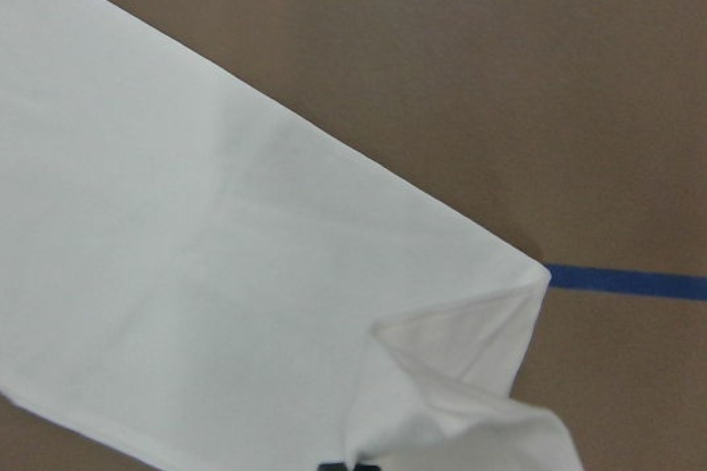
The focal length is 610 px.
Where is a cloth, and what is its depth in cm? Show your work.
Position in the image: (119, 241)
Endpoints: (66, 425), (275, 104)
Span in the image = sqrt((275 - 66)^2 + (425 - 104)^2) = 383 px
Actual span ≈ 18.4 cm
Depth = focal length * actual span / span in the image = 610 * 18.4 / 383 = 29.3 cm
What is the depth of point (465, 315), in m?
0.27
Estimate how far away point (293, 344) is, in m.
0.28
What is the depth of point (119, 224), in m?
0.30
